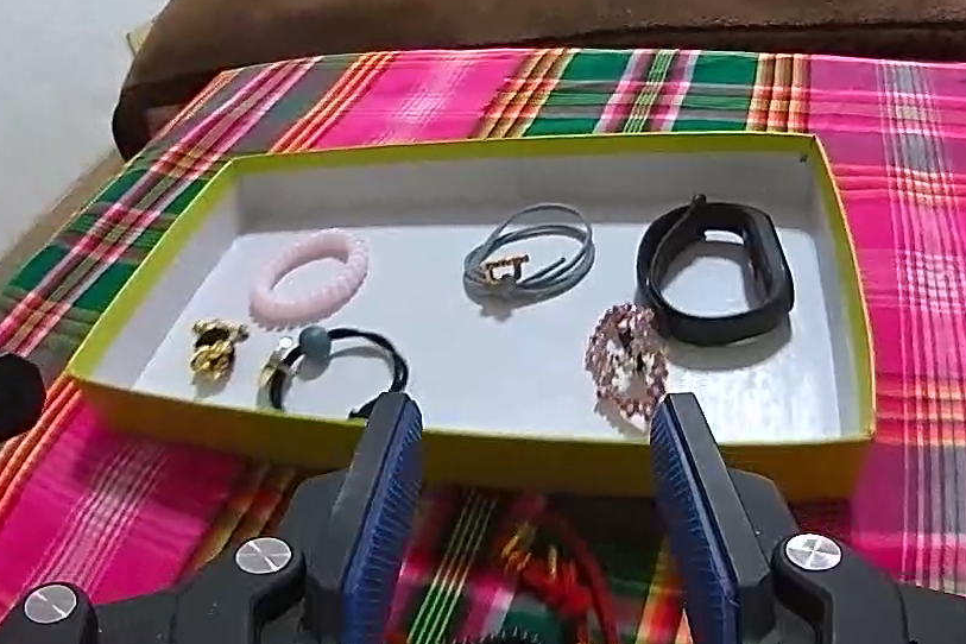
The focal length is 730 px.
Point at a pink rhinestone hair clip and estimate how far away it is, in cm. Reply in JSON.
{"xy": [625, 359], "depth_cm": 24.1}
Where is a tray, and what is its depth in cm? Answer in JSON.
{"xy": [506, 397], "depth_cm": 24.4}
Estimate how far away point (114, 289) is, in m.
0.337
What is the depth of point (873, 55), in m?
0.632
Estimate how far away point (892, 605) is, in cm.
6.5
